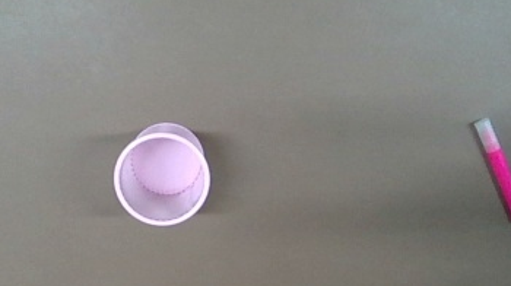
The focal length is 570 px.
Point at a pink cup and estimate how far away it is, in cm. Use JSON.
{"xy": [161, 174], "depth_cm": 62.4}
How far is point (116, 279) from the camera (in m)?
0.66
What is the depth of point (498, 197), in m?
0.63
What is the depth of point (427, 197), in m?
0.63
